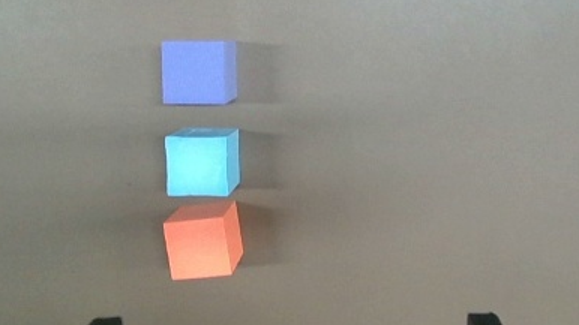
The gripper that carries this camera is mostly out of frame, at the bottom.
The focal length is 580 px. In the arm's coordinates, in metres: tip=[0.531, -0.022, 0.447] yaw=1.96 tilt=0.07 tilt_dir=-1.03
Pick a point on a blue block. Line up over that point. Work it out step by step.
Blue block: at (203, 163)
Spot straight below the gripper: (351, 114)
Error right in the picture ≈ -0.147 m
Error up in the picture ≈ -0.041 m
Picture right, in the arm's axes = (cos(yaw), sin(yaw)) = (cos(1.96), sin(1.96)) = (-0.379, 0.925)
Picture up, in the arm's axes = (-sin(yaw), cos(yaw)) = (-0.925, -0.379)
Move = error right * picture right + error up * picture up = -0.147 * (-0.379, 0.925) + (-0.041) * (-0.925, -0.379) = (0.094, -0.120) m
Goal = tip + move = (0.531, -0.022) + (0.094, -0.120) = (0.625, -0.142) m
Distance to move = sqrt(0.094^2 + (-0.120)^2) = 0.152 m
Already lined up (within 0.02 m)? 0.152 >= 0.02, so no
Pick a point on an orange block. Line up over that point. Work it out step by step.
Orange block: at (203, 231)
Spot straight below the gripper: (351, 114)
Error right in the picture ≈ -0.150 m
Error up in the picture ≈ -0.112 m
Picture right, in the arm's axes = (cos(yaw), sin(yaw)) = (cos(1.96), sin(1.96)) = (-0.379, 0.925)
Picture up, in the arm's axes = (-sin(yaw), cos(yaw)) = (-0.925, -0.379)
Move = error right * picture right + error up * picture up = -0.150 * (-0.379, 0.925) + (-0.112) * (-0.925, -0.379) = (0.160, -0.096) m
Goal = tip + move = (0.531, -0.022) + (0.160, -0.096) = (0.691, -0.118) m
Distance to move = sqrt(0.160^2 + (-0.096)^2) = 0.187 m
Already lined up (within 0.02 m)? 0.187 >= 0.02, so no
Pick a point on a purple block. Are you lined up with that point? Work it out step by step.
Purple block: at (200, 77)
Spot straight below the gripper: (351, 114)
Error right in the picture ≈ -0.144 m
Error up in the picture ≈ 0.046 m
Picture right, in the arm's axes = (cos(yaw), sin(yaw)) = (cos(1.96), sin(1.96)) = (-0.379, 0.925)
Picture up, in the arm's axes = (-sin(yaw), cos(yaw)) = (-0.925, -0.379)
Move = error right * picture right + error up * picture up = -0.144 * (-0.379, 0.925) + 0.046 * (-0.925, -0.379) = (0.012, -0.151) m
Goal = tip + move = (0.531, -0.022) + (0.012, -0.151) = (0.543, -0.173) m
Distance to move = sqrt(0.012^2 + (-0.151)^2) = 0.151 m
Lined up (within 0.02 m)? 0.151 >= 0.02, so no
